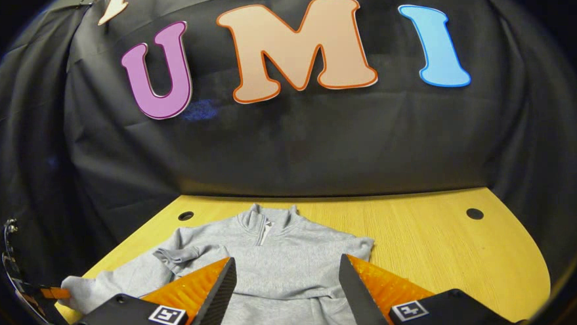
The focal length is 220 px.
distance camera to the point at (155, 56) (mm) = 456
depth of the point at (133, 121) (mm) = 547
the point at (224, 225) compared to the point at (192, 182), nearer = point at (224, 225)
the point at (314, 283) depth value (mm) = 285
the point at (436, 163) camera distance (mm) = 506
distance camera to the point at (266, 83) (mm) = 512
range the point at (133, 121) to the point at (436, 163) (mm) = 962
